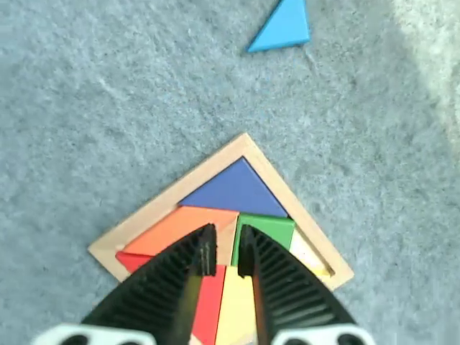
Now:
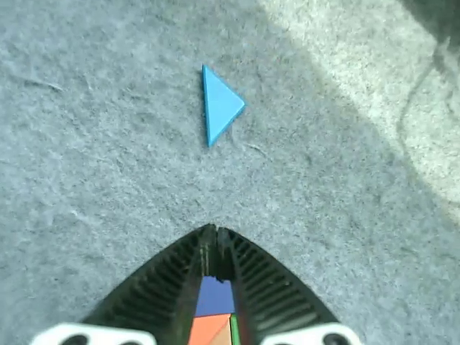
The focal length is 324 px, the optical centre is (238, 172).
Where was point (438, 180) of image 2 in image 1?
out of view
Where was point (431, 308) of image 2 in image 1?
[422, 246]
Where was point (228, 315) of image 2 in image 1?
[237, 215]
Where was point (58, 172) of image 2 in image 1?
[91, 36]
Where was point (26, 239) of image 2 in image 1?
[49, 98]
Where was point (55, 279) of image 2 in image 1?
[73, 144]
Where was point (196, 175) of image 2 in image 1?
[235, 71]
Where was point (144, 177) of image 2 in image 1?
[181, 62]
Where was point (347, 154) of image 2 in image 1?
[395, 85]
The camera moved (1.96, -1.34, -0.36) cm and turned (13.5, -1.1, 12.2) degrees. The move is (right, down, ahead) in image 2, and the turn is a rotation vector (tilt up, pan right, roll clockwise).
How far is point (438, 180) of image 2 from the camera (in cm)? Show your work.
Same point in image 1: out of view, so can't triangulate
Depth by eye: about 20.9 cm
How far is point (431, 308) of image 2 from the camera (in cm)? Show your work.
Same point in image 1: (422, 246)
Lens distortion: small
Corrected for the turn = (422, 246) rotated by (-13.5, 1.1, -12.2) degrees = (465, 287)
Disparity in x = 465 - 431 = 34 px
Pixels from centre = 465 - 238 = 227 px
Depth = (focal length * move right - pixels from centre * move ahead) / disparity = (324 * 1.96 - 227 * (-0.36)) / 34 = (635.04 - (-81.72)) / 34 = 716.76 / 34 = 21.1 cm
